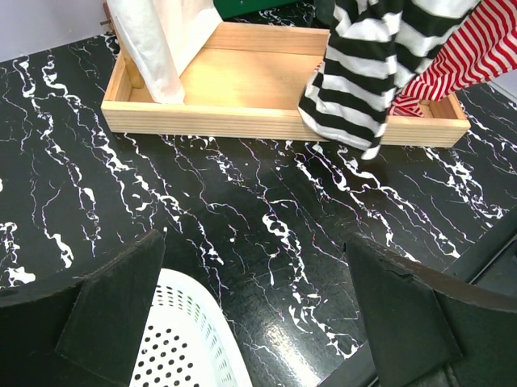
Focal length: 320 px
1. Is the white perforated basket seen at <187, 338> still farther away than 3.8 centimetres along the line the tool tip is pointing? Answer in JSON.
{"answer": false}
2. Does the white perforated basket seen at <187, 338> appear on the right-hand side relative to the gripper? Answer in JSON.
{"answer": false}
